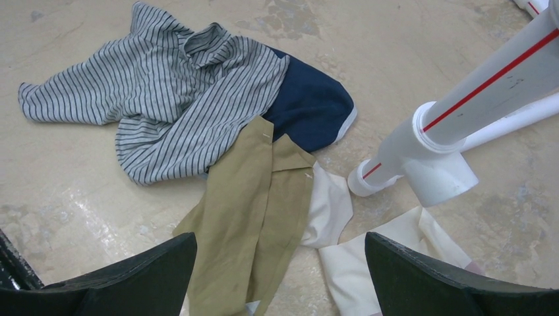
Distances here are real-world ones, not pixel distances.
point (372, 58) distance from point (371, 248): 13 inches.
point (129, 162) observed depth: 12 inches.
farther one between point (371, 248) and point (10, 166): Point (10, 166).
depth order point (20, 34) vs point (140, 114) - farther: Point (20, 34).
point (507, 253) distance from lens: 13 inches.
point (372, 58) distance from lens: 15 inches.
